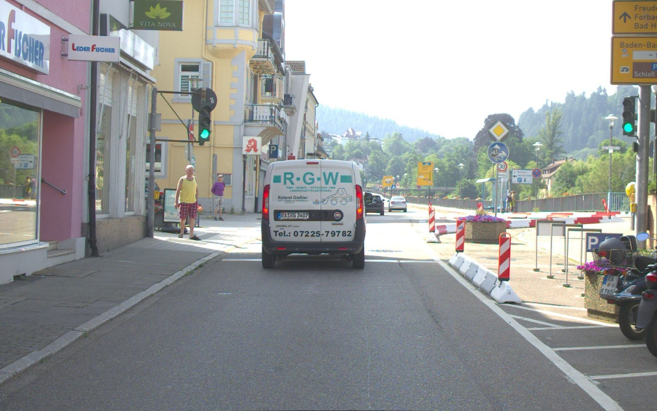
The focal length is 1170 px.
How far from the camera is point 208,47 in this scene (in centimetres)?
5269

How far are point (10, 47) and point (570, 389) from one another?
8.98 meters

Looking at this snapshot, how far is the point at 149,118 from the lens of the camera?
26331 millimetres

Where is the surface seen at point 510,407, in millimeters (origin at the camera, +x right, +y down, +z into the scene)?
(1260, 1400, 8014)

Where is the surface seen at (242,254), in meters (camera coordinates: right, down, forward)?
(-1.65, 1.05, 23.12)

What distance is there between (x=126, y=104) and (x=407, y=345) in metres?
13.9

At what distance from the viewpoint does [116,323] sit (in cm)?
1228

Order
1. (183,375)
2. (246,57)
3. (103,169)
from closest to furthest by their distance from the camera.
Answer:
(183,375)
(103,169)
(246,57)

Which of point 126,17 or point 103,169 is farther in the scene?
point 126,17

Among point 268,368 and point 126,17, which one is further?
point 126,17

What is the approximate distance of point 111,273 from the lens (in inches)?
682

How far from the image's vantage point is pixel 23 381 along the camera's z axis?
8914mm

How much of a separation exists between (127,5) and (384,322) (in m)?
12.3

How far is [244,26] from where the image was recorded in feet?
171

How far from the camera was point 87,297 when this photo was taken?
46.7ft

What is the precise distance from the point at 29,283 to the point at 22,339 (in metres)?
5.10

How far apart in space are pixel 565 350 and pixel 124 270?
29.9 feet

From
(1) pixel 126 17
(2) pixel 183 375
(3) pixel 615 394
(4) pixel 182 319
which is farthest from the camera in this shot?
(1) pixel 126 17

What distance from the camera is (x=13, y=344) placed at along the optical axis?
10.5m

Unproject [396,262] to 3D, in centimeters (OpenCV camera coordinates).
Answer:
(129, 110, 2137)

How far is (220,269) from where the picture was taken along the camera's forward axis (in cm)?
1948

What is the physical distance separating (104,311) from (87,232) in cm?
717

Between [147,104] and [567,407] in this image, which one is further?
[147,104]
